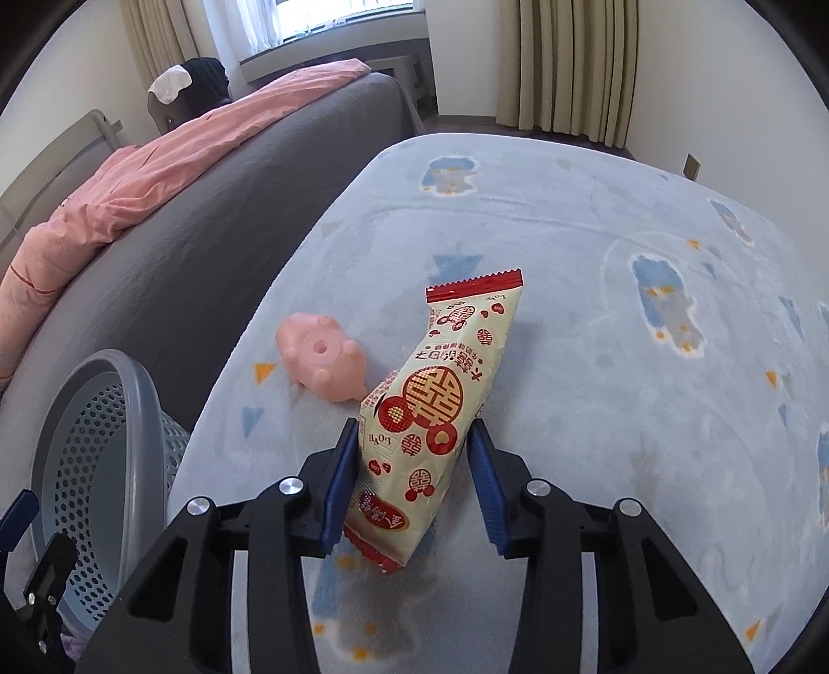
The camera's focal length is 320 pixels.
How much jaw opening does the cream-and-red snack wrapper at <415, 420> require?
about 3.5cm

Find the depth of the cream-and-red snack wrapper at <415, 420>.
about 10.3cm

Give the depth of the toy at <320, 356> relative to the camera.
about 13.5cm

